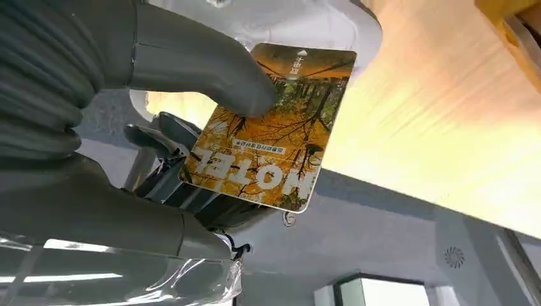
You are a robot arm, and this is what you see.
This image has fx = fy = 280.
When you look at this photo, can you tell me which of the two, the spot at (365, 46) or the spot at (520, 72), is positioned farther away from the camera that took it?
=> the spot at (520, 72)
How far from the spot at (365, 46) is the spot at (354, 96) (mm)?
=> 51 millimetres
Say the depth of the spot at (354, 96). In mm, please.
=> 219 millimetres
